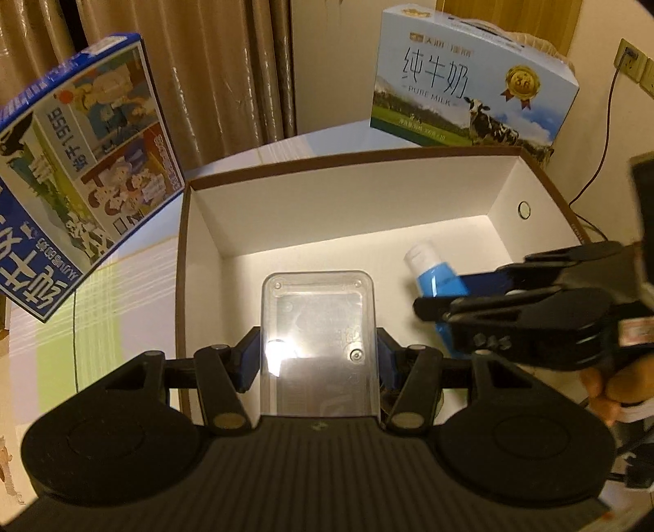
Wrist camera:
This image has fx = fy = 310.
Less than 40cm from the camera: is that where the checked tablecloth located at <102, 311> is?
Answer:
yep
